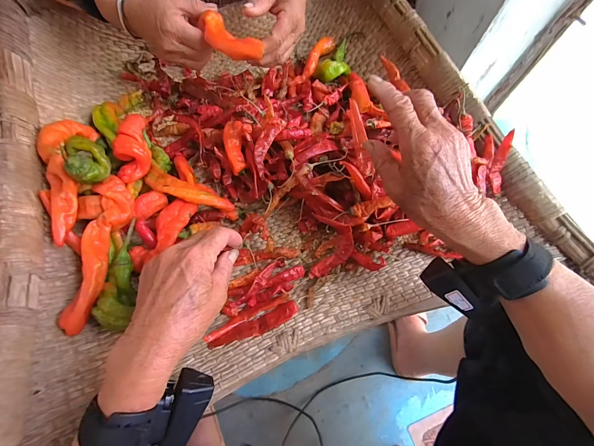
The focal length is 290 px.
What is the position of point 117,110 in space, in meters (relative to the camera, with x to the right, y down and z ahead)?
(-0.259, -0.163, 0.424)

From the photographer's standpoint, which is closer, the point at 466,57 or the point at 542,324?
the point at 542,324

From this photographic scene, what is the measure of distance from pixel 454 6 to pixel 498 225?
755 millimetres

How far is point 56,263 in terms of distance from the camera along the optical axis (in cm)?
31.3

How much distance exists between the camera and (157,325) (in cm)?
22.4

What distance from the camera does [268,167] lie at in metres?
0.402

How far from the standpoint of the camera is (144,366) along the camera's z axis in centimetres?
21.2

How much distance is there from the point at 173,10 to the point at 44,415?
0.429 m

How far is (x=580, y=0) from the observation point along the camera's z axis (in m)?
0.657

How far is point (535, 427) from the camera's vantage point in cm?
27.8

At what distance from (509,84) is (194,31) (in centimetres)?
91.3

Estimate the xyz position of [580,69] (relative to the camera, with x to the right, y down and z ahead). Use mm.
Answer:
(707, -382, 733)

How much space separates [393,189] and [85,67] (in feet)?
1.635

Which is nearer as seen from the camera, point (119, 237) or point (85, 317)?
point (85, 317)

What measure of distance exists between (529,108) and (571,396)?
0.928 m

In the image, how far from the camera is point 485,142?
1.330 feet

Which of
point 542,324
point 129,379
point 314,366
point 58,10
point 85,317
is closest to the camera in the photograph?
point 129,379

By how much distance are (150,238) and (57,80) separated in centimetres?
27.8

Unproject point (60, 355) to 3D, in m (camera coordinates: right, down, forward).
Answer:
(-0.223, 0.125, 0.278)

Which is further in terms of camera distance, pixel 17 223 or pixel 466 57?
pixel 466 57

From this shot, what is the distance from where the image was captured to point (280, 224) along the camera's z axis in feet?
1.330

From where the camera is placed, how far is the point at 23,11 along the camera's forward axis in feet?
1.301

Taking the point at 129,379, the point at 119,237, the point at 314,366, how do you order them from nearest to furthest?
the point at 129,379 → the point at 119,237 → the point at 314,366
